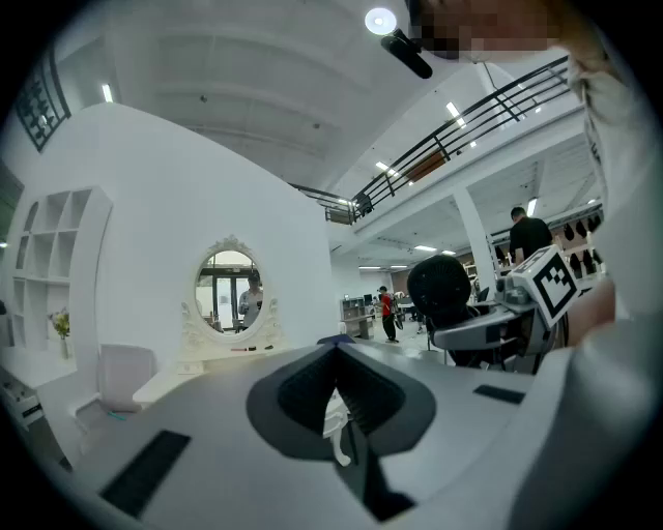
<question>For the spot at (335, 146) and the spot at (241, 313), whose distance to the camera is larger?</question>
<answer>spot at (335, 146)</answer>
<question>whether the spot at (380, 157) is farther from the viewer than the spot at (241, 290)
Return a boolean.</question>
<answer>True</answer>
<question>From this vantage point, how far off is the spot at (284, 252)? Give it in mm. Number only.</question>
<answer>1150</answer>
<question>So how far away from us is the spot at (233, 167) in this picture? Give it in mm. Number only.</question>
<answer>1058</answer>
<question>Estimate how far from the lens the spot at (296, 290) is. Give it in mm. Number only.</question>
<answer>1142</answer>
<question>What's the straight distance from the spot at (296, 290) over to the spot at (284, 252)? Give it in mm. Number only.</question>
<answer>303</answer>
